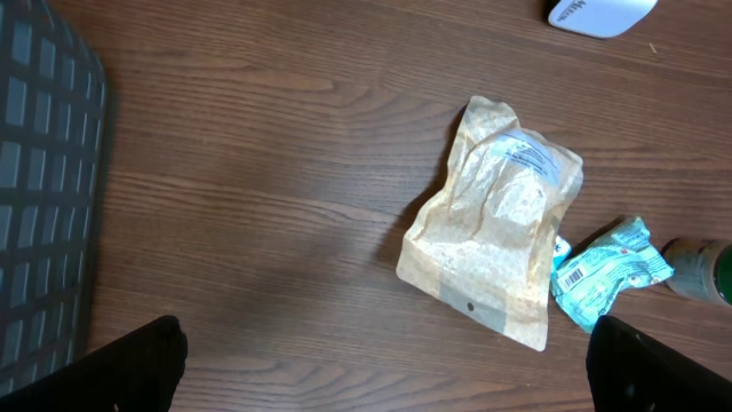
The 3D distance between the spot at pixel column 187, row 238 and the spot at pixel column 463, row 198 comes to 10.7 inches.
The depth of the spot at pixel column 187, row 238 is 14.1 inches.
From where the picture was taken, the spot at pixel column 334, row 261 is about 14.8 inches away.
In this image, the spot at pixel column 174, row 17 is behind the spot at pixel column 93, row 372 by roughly 11.6 inches.
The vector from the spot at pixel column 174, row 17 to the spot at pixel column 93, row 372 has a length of 15.4 inches.
